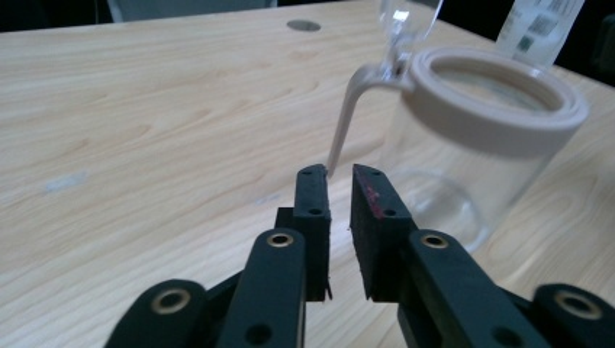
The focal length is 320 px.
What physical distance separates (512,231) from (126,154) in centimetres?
26.6

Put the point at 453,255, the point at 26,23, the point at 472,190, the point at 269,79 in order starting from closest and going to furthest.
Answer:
the point at 453,255 → the point at 472,190 → the point at 269,79 → the point at 26,23

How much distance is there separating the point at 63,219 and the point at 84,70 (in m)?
0.190

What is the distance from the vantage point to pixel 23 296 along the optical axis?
144 millimetres

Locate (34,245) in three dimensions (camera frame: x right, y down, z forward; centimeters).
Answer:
(-14.3, 3.7, 16.3)

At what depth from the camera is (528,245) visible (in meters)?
0.195

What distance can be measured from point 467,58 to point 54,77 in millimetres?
336

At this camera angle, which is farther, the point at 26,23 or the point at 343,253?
the point at 26,23

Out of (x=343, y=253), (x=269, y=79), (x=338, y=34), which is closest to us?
(x=343, y=253)

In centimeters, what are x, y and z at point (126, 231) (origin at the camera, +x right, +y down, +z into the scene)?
(-10.1, 3.2, 17.5)

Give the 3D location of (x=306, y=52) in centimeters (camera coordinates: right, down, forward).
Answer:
(-0.1, -14.7, 38.0)

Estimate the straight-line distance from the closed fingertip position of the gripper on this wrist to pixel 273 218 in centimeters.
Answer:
8.6

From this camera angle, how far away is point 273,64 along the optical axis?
34.6 centimetres

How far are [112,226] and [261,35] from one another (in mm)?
316

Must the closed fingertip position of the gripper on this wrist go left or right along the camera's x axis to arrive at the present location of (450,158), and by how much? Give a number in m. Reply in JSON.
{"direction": "right", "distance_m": 0.055}

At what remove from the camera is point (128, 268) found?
159 mm

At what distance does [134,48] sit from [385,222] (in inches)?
14.58

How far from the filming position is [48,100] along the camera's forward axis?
0.256 m

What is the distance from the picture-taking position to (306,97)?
11.87 inches

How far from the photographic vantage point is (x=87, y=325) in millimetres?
138

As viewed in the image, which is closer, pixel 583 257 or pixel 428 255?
pixel 428 255

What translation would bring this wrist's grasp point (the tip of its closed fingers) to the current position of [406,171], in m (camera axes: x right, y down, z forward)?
(0.042, -0.009, 0.052)

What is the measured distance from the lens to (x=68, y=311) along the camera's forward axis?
14.2cm

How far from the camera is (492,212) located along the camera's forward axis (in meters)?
0.161

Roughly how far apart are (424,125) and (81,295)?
0.178 m

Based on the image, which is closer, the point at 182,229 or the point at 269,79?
the point at 182,229

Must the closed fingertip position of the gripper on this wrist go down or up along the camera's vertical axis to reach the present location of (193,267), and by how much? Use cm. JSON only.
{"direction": "down", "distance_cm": 4.1}
